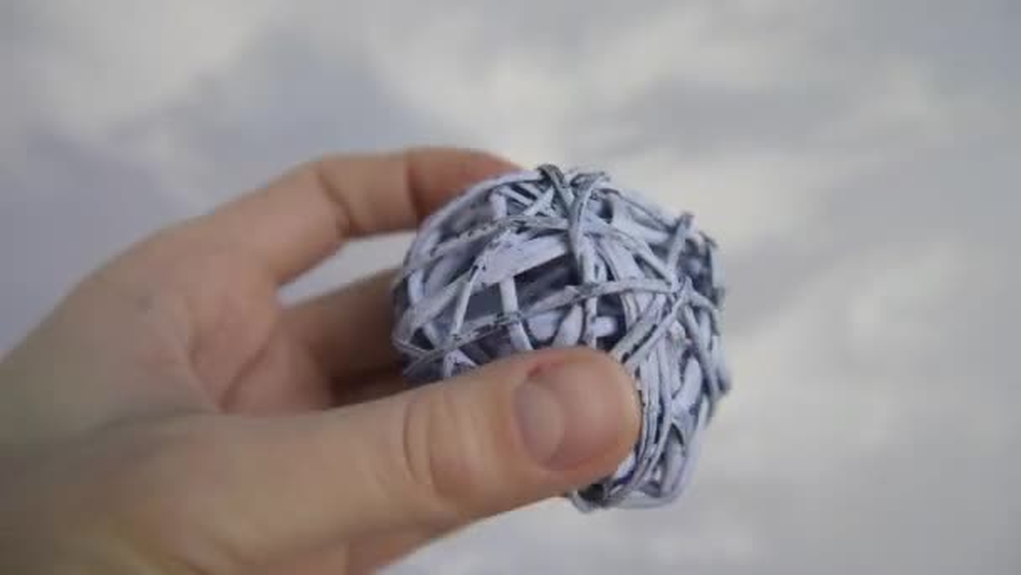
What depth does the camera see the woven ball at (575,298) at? 298 millimeters
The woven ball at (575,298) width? 55 millimeters
